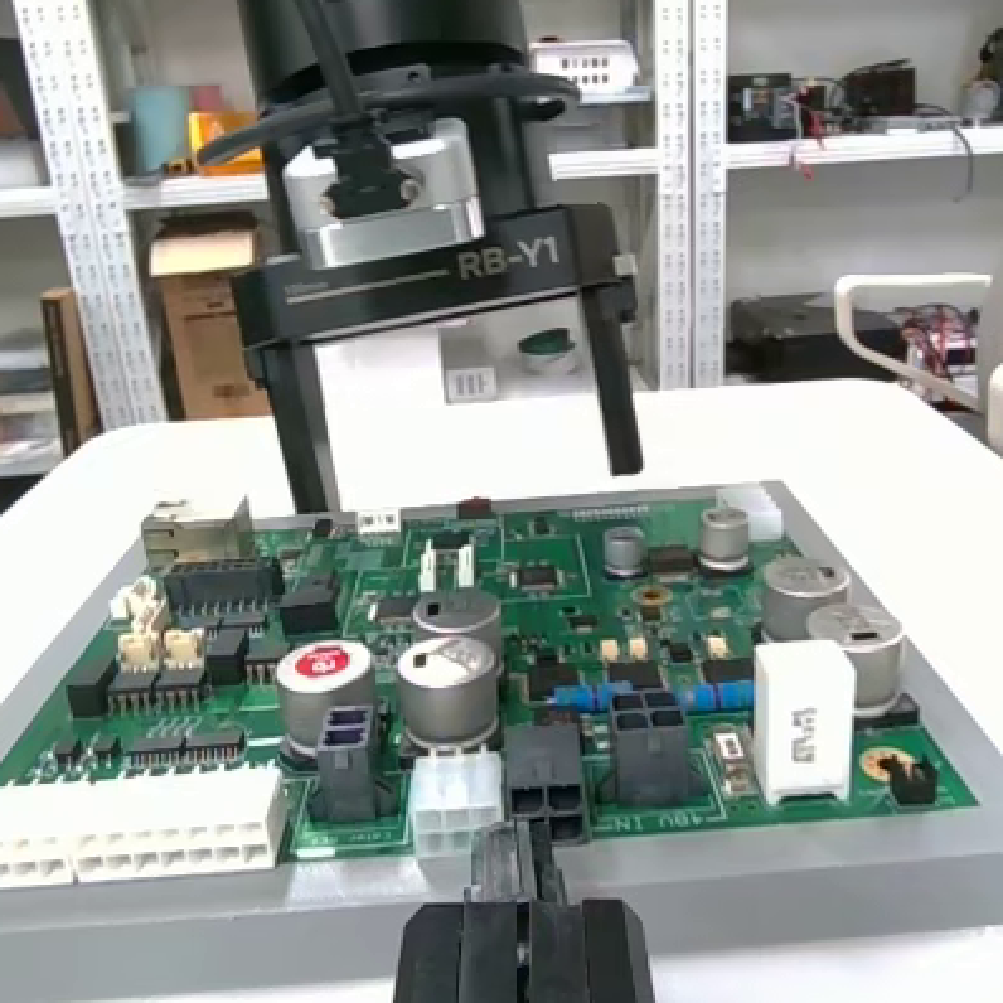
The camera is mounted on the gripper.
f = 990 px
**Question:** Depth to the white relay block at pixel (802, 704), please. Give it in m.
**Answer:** 0.161 m

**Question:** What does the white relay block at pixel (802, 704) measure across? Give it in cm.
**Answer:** 1.6 cm

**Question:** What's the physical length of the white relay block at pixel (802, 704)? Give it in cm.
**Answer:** 2.6 cm

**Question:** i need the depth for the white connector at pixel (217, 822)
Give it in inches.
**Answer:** 6.1 in

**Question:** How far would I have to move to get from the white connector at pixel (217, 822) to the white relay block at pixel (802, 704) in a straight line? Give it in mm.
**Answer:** 95 mm

